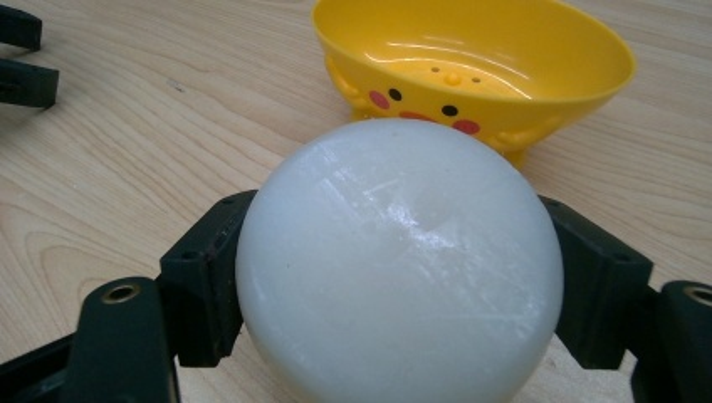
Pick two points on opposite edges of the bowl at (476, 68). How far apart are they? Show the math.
Actual size ≈ 10.5 cm
Edges: (335, 83), (625, 83)
Apparent size = 625 − 335 = 290 px
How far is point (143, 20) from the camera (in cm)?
26.9
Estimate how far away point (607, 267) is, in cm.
6.7
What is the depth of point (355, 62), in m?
0.13
